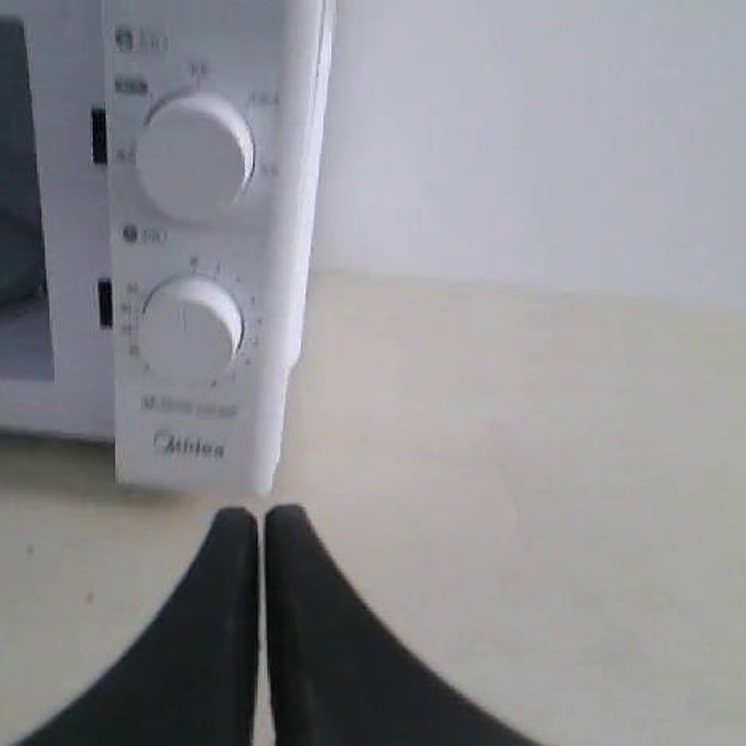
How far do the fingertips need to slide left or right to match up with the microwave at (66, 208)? left: 8.7 cm
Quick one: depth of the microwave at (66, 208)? around 35.2 cm
